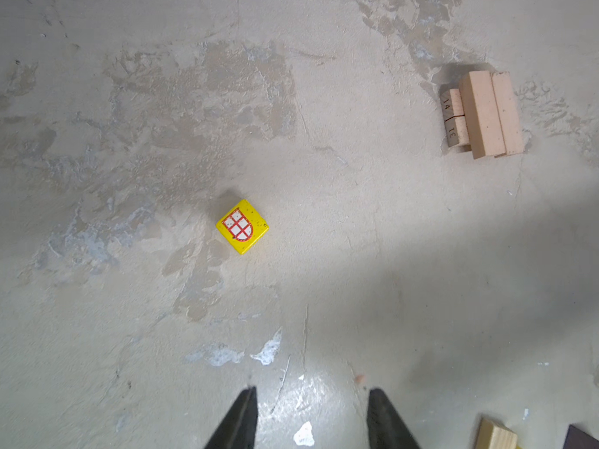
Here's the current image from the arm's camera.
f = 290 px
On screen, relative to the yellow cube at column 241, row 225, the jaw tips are lower.
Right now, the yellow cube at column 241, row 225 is 13.8 centimeters from the gripper tips.
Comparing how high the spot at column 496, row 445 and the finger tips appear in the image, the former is lower.
